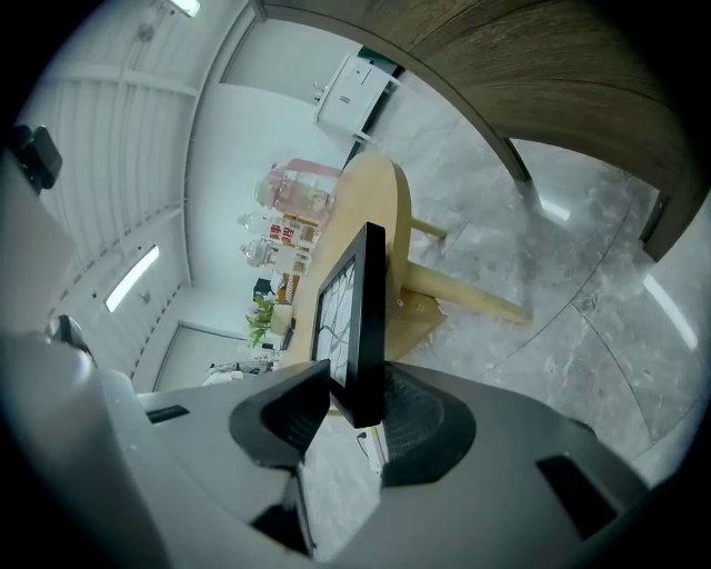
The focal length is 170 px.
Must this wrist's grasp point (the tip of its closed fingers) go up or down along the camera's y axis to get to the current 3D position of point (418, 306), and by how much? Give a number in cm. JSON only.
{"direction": "up", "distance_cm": 2.3}

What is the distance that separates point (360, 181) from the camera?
230 millimetres

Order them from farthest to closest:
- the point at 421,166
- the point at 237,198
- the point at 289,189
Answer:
1. the point at 237,198
2. the point at 421,166
3. the point at 289,189

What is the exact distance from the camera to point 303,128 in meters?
1.96

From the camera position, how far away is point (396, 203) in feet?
0.41

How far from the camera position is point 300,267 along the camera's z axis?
477 mm

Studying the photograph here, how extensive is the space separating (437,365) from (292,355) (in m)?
0.47

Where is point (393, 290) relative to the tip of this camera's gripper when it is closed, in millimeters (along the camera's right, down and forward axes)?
(34, -46, 10)

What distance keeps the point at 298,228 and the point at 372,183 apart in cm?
29.0

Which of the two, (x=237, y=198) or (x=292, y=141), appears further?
(x=237, y=198)

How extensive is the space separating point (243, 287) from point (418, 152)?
421.1 centimetres

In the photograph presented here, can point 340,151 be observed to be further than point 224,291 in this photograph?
No

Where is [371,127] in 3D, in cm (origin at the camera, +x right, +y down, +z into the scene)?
(23.0, -226.6, 194.5)

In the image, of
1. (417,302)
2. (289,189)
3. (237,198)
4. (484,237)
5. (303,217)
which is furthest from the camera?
(237,198)

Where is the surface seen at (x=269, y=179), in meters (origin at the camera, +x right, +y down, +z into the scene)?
(-0.188, -0.220, 0.306)

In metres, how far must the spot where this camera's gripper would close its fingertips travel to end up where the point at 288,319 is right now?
0.56

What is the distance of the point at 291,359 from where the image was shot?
17.45 inches

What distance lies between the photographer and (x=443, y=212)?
2.050ft

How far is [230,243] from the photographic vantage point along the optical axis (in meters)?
2.86

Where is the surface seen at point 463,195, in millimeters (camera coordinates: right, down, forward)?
(420, -334, 543)

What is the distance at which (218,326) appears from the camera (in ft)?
9.48

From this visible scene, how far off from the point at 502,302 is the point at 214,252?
4217 mm

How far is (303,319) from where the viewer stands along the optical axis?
1.277 ft

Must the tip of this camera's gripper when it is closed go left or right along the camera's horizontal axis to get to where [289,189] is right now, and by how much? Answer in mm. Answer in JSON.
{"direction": "left", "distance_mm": 137}

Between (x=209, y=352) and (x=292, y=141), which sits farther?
(x=209, y=352)

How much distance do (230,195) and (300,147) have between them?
4.765 ft

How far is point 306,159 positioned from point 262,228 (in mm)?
2669
